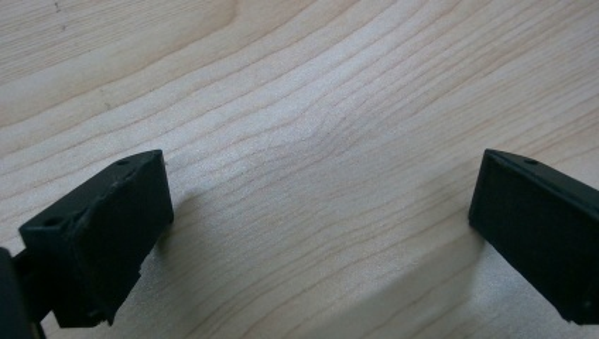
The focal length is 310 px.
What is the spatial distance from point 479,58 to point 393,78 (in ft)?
0.123

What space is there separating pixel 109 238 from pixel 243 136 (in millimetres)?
56

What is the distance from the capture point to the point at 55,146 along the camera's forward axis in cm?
10.6

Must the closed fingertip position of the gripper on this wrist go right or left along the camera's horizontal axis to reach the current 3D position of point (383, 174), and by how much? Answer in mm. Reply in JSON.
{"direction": "right", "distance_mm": 19}

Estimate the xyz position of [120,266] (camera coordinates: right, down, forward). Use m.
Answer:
(-0.038, 0.021, 0.065)

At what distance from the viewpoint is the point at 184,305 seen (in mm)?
89

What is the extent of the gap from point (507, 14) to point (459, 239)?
103mm

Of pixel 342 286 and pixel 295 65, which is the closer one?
pixel 342 286

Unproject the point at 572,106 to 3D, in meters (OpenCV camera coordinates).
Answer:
(0.103, -0.024, 0.115)

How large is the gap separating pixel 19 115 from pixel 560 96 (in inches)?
7.93

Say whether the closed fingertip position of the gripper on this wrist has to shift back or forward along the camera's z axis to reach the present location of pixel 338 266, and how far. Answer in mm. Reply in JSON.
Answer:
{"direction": "back", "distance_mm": 18}

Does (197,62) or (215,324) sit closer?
(215,324)

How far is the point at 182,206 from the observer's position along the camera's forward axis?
9.9 centimetres

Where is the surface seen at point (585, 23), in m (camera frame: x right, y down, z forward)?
(0.121, -0.062, 0.130)

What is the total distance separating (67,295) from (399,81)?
11.7cm

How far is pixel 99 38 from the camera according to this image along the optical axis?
0.405ft

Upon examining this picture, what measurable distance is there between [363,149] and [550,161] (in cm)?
6.5

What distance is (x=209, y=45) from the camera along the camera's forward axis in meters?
0.123

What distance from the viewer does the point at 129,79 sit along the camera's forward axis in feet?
0.382

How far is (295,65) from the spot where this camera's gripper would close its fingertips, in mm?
45

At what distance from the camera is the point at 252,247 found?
0.311 feet

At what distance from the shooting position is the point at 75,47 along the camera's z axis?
0.400 feet

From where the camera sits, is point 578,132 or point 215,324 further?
point 578,132

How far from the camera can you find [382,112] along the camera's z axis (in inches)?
4.43

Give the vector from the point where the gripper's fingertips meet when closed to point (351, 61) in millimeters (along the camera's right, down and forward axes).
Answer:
(10, -45, 9)
